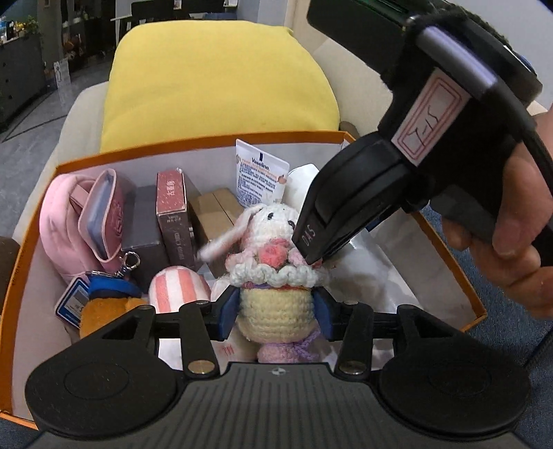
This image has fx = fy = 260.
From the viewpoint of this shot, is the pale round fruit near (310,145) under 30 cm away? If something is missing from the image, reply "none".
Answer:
none
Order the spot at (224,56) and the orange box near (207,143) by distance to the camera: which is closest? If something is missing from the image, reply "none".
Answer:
the orange box near (207,143)
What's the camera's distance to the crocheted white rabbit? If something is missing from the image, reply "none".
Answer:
12.9 cm
